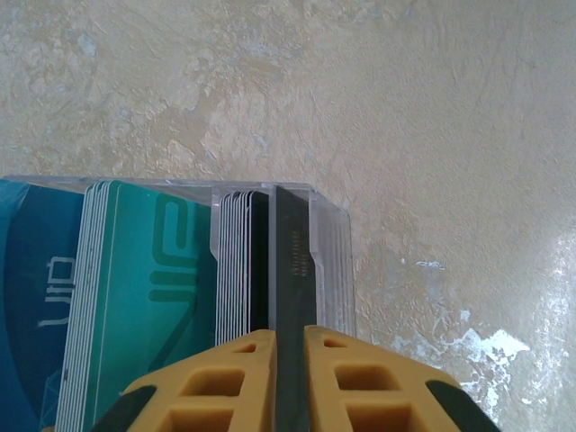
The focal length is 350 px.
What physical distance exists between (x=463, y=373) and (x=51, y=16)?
28.5 centimetres

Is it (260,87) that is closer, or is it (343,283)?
(343,283)

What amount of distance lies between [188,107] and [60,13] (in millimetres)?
103

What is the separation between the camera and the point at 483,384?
14.6 cm

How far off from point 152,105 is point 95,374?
0.139m

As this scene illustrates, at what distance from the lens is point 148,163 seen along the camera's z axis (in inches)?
7.00

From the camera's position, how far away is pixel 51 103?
0.189 m

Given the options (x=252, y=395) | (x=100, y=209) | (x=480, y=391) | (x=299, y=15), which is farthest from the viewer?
(x=299, y=15)

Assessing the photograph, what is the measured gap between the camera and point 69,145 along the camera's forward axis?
7.18 inches

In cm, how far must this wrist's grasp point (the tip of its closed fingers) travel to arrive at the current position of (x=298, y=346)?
1.2

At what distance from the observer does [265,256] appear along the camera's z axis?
0.111 meters

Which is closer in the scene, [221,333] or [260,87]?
[221,333]

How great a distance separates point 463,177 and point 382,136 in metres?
0.043

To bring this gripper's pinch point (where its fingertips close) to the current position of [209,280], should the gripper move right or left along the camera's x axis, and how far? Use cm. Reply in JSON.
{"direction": "left", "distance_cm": 2.7}

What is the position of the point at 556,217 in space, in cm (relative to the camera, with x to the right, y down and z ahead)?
(12.6, 0.2, 16.1)

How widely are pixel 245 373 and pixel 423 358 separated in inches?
4.34

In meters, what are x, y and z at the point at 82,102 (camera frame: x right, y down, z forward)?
(-0.109, -0.060, 0.188)

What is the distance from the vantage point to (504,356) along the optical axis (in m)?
0.148

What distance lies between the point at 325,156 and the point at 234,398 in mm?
132

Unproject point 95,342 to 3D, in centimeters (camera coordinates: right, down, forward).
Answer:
(-5.1, 3.5, 9.3)

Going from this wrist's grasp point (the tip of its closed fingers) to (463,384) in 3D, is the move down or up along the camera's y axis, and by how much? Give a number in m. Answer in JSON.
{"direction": "down", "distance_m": 0.038}

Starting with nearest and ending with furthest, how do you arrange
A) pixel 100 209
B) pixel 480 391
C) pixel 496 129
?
1. pixel 100 209
2. pixel 480 391
3. pixel 496 129

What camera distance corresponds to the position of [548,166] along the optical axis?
167 mm

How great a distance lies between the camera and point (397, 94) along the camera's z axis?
0.180 m

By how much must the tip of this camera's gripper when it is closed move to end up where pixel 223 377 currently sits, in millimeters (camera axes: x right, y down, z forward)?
(-13, 0, -22)

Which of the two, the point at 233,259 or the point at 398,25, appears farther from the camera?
the point at 398,25

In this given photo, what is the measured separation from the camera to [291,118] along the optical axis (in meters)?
0.179
